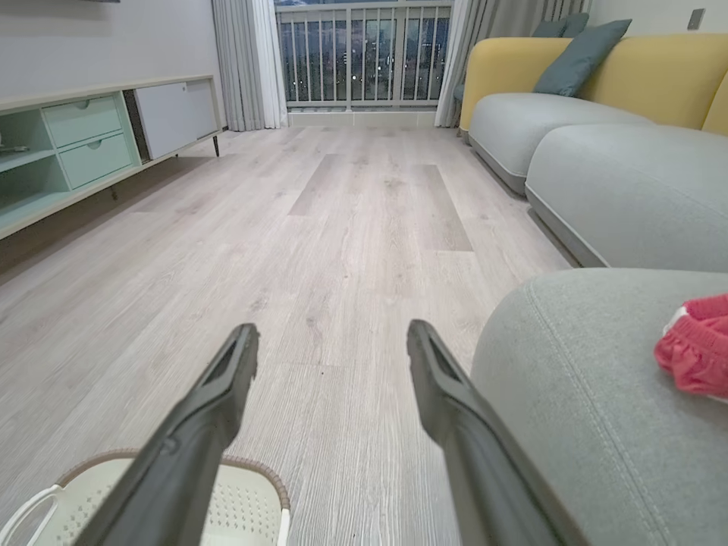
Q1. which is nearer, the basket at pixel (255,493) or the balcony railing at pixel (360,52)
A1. basket

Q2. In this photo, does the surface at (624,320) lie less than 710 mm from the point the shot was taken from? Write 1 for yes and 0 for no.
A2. 1

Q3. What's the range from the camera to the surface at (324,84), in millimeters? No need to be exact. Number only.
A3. 3814

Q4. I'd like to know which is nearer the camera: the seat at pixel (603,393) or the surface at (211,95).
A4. seat at pixel (603,393)

